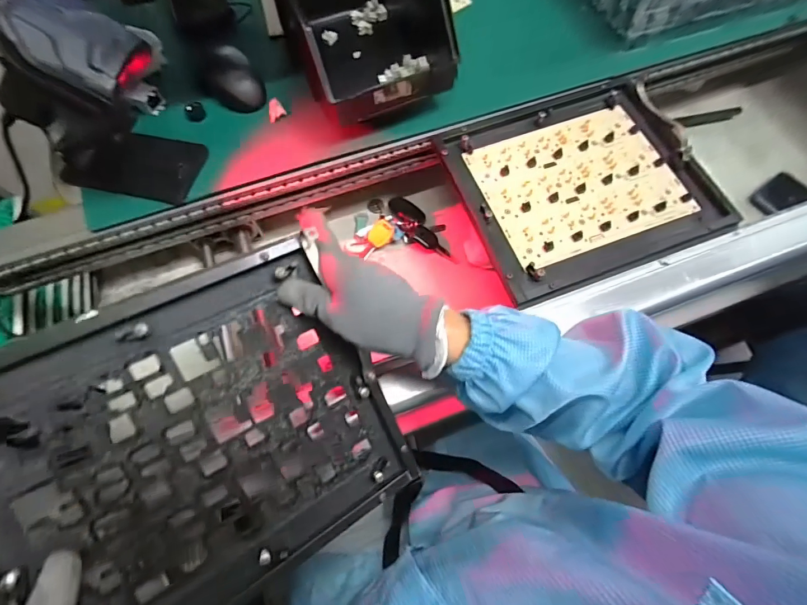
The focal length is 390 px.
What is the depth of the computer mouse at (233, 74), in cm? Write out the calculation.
Endpoints: (234, 46), (234, 111)
Actual span ~ 8.1 cm
Span in the image = 111 - 46 = 65 px
Distance from the camera = focal length * actual span / span in the image = 390 * 8.1 / 65 = 48.6 cm
